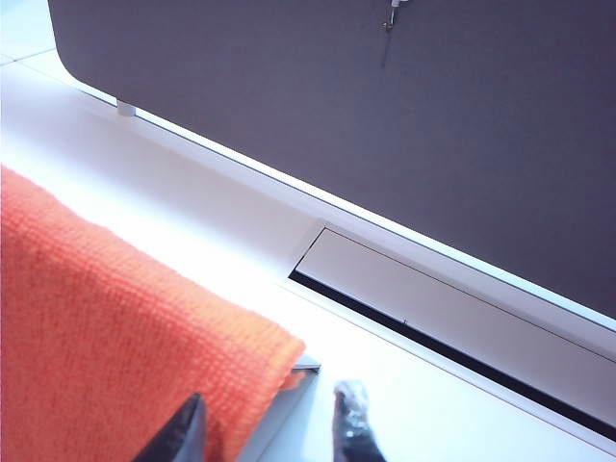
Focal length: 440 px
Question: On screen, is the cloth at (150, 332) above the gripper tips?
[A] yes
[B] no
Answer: [A]

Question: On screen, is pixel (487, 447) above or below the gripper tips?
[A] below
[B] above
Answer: [A]

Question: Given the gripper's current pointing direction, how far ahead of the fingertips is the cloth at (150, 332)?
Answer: 2.2 cm

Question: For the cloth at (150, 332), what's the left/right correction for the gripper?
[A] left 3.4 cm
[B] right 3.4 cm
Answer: [A]

